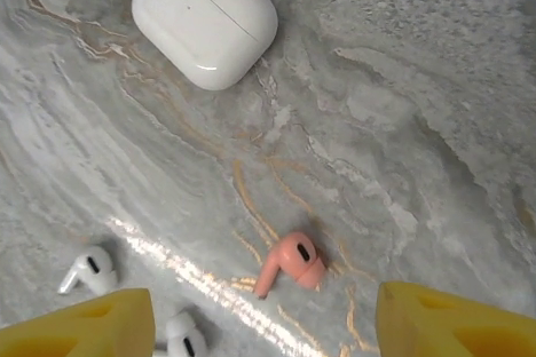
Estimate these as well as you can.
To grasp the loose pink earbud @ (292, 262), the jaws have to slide right.
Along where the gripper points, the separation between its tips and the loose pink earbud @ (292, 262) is 0.059 meters.
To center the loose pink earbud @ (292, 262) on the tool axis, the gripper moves 0.011 meters to the right and 0.040 meters down.
